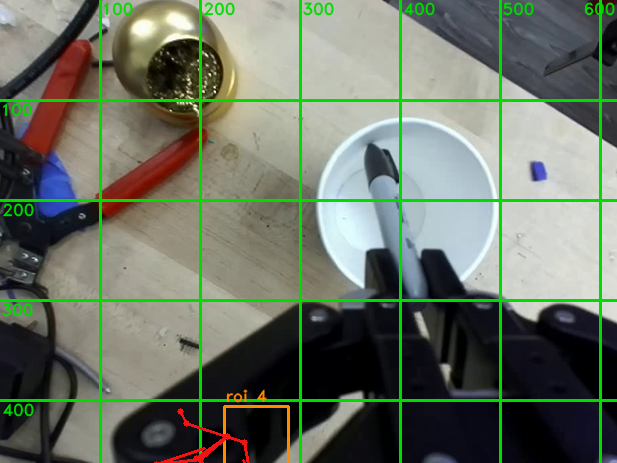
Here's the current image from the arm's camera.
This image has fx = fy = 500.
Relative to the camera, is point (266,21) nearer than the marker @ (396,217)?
no
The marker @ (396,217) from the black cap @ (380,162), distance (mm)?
33 mm
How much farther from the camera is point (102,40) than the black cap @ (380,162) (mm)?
140 mm
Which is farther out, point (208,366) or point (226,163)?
point (226,163)
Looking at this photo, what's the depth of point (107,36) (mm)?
341 mm
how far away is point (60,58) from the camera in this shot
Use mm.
329 mm
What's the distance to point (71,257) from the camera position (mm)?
350 mm
